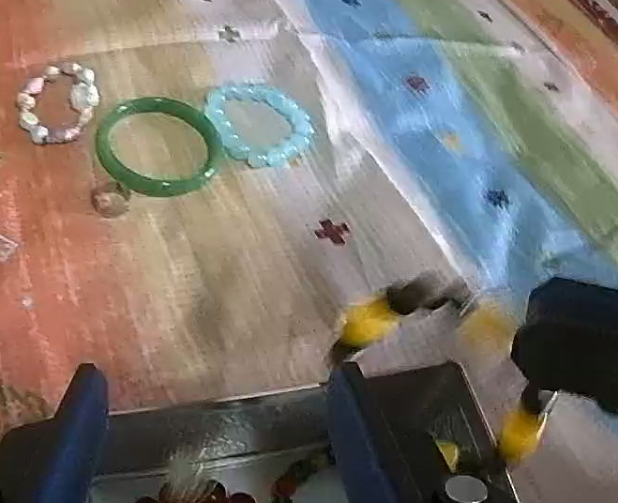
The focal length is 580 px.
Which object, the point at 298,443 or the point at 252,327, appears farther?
the point at 252,327

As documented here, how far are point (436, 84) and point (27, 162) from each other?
0.322 meters

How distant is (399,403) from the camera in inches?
7.80

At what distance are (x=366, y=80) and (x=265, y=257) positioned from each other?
0.630ft

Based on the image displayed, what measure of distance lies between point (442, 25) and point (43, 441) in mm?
538

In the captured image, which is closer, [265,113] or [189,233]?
[189,233]

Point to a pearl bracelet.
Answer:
[59, 101]

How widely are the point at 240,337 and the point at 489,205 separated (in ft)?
0.687

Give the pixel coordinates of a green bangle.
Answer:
(156,153)

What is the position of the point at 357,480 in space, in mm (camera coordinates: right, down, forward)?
(10, 40, 96)

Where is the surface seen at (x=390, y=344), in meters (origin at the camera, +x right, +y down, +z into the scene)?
(0.042, 0.047, 0.288)

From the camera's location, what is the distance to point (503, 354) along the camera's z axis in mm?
297

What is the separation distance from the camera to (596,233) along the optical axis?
0.405 m

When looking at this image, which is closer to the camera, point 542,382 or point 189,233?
point 542,382

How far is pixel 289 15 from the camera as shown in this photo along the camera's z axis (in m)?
0.437

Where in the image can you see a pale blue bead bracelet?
[261,125]

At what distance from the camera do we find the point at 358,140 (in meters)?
0.380

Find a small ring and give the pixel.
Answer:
(111,200)

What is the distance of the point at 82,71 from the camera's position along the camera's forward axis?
0.335 meters

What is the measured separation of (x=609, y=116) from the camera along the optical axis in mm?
546

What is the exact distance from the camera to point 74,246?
0.267 metres
